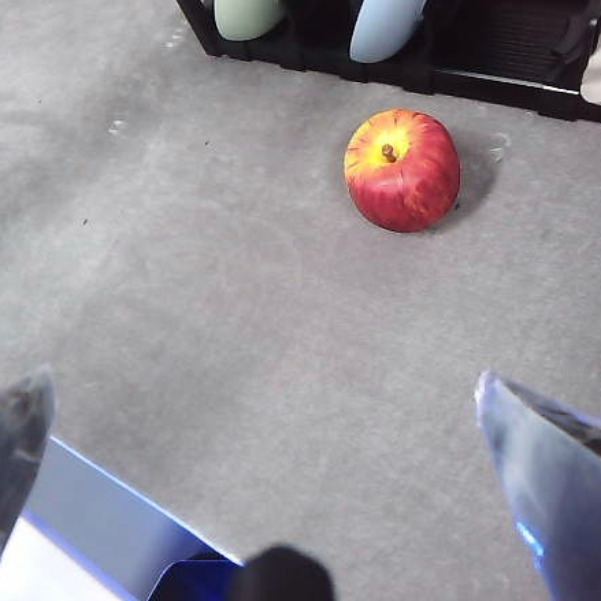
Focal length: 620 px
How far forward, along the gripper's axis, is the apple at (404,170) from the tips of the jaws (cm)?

About 23.8cm

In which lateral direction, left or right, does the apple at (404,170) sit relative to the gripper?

Right

